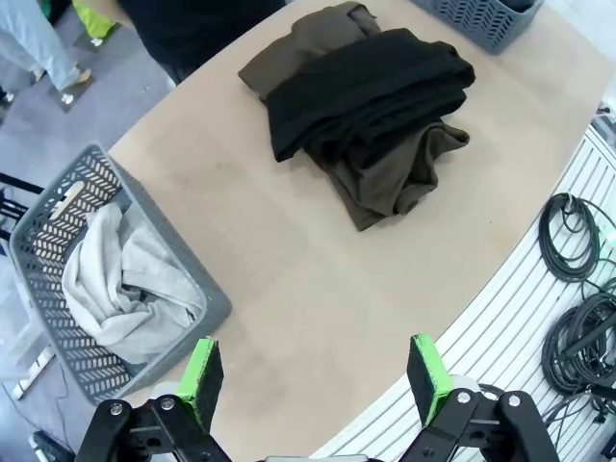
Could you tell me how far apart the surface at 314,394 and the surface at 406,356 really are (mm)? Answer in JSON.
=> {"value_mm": 136}
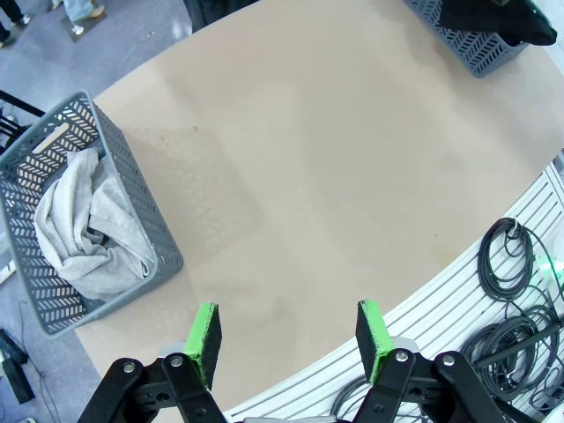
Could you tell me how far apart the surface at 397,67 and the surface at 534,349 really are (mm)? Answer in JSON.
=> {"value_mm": 702}
